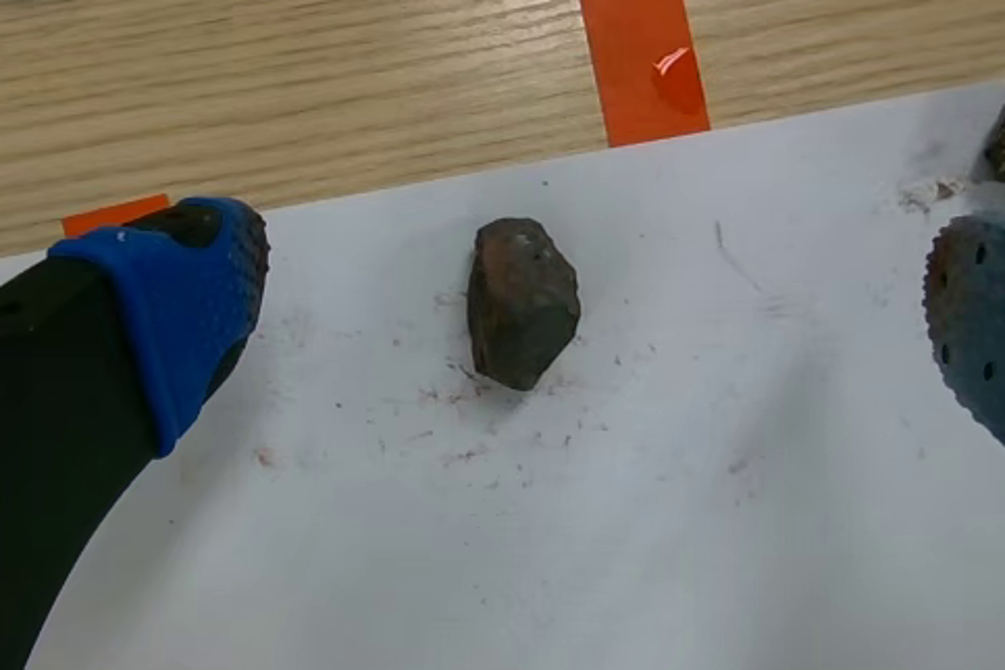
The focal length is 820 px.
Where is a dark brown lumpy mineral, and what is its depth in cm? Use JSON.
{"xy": [523, 302], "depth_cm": 12.7}
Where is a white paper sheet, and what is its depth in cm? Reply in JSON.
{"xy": [662, 567], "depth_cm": 14.8}
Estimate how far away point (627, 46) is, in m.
0.155
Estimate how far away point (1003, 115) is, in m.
0.159
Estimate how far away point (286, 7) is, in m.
0.152
